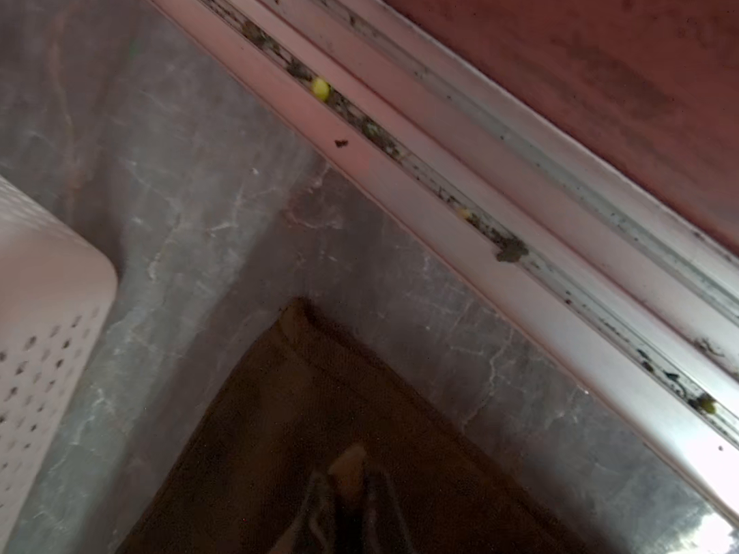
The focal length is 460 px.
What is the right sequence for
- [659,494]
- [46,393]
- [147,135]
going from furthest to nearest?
1. [147,135]
2. [46,393]
3. [659,494]

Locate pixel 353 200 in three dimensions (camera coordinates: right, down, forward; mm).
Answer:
(-7, -32, 199)

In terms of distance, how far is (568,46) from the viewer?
0.148m

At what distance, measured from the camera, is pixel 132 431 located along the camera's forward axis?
234 millimetres

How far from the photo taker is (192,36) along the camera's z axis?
0.722ft

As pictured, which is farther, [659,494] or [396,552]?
[659,494]

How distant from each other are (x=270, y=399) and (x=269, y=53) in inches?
6.44

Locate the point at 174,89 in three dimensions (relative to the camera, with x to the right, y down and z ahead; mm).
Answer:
(-97, -88, 217)

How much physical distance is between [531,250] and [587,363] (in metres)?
0.048

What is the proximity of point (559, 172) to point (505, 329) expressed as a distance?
0.272 ft

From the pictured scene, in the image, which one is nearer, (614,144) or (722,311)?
(614,144)

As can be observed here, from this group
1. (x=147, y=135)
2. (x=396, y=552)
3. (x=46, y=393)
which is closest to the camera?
(x=396, y=552)

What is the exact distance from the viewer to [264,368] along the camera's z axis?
0.208 metres

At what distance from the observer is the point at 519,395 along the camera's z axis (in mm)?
189

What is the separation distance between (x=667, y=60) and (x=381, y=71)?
0.149 metres

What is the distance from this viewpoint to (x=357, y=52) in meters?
0.246

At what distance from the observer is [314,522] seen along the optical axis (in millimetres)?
82

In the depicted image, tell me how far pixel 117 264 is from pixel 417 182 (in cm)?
15.8

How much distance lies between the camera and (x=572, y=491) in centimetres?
18.6

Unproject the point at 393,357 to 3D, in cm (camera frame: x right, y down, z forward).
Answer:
(0.9, 3.1, 20.0)

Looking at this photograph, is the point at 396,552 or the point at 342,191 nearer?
the point at 396,552

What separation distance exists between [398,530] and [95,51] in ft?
0.850

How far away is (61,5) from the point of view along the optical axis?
230 mm
